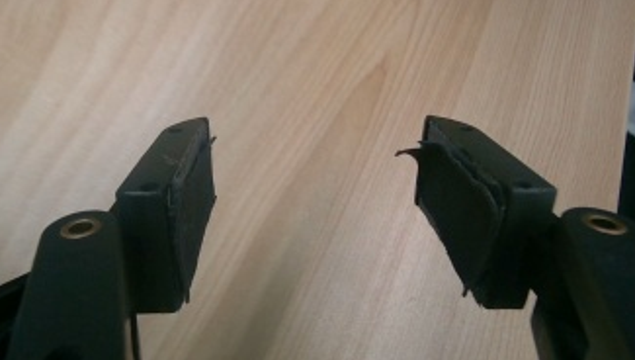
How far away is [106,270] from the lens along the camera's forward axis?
0.062m

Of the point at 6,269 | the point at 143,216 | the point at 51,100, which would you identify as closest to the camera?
the point at 143,216

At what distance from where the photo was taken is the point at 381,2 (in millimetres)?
217

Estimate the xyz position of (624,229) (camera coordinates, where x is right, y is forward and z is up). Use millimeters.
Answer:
(51, 74, -8)

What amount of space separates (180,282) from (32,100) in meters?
0.128

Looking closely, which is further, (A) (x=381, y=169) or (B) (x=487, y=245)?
(A) (x=381, y=169)

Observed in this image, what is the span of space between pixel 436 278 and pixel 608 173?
105 mm

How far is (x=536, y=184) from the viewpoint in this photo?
7.8cm

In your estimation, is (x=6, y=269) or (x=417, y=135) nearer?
(x=6, y=269)

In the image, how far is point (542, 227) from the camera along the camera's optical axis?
3.13 inches

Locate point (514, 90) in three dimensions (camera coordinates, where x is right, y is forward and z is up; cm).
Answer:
(9.6, 21.2, 4.4)

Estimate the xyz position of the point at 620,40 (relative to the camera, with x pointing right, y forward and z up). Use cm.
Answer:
(16.7, 24.1, 7.8)

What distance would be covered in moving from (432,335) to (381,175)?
2.51 inches

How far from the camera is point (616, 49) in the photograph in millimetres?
238

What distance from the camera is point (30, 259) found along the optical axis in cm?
14.0

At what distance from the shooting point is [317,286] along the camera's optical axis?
6.18 inches

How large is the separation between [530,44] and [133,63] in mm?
199

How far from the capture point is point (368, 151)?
7.18 inches

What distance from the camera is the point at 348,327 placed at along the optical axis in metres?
0.154

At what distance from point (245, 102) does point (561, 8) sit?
0.626 feet

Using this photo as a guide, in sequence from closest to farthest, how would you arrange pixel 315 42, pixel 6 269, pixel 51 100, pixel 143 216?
pixel 143 216
pixel 6 269
pixel 51 100
pixel 315 42

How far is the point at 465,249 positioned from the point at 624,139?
17.5 cm
